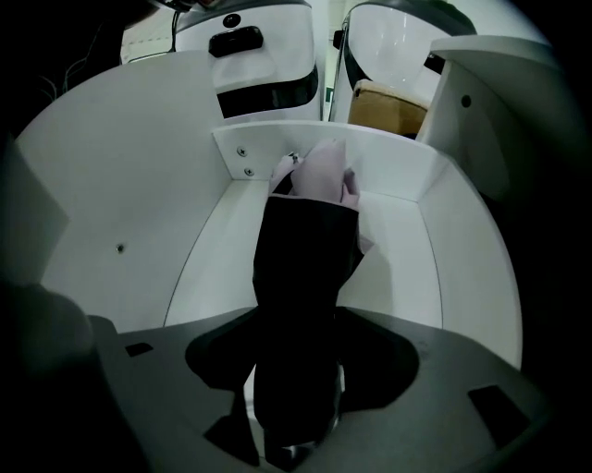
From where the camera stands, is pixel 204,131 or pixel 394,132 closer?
pixel 204,131

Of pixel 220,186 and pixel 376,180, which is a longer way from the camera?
pixel 220,186

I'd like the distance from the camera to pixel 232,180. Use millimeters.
219

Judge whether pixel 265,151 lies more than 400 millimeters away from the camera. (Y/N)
N

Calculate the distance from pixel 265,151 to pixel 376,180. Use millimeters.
153

